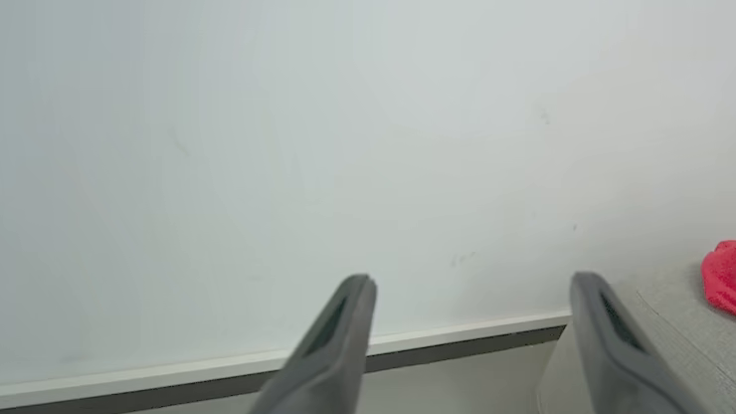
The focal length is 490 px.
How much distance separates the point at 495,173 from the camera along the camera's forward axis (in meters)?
0.646

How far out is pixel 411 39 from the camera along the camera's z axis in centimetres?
53.3

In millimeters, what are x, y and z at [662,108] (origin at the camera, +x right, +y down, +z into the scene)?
(437, -150, 668)

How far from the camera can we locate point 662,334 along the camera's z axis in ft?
1.393

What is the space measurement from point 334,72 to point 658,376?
0.498 meters

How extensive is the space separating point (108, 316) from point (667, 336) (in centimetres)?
60.6

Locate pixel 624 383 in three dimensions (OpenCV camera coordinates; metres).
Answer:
(0.041, 0.029, 0.071)

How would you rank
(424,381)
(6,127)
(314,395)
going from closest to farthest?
1. (314,395)
2. (6,127)
3. (424,381)

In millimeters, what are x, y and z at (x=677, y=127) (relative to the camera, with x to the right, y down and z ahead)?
(481, -128, 693)

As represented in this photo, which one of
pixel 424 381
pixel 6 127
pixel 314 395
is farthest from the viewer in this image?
pixel 424 381

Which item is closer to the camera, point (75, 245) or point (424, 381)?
point (75, 245)

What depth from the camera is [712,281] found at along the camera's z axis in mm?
434

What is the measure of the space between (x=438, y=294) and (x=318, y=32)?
1.319 feet

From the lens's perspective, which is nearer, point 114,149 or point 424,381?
point 114,149

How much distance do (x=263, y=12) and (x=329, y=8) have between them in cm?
6.2

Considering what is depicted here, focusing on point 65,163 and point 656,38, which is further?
point 656,38

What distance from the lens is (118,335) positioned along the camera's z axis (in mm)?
612

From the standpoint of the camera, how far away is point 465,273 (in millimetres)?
720

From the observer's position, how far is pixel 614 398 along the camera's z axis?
2.91 inches

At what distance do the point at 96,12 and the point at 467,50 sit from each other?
35.0 centimetres

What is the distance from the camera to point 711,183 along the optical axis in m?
0.776

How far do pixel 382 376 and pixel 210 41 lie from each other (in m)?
0.522

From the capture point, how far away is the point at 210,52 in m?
0.495
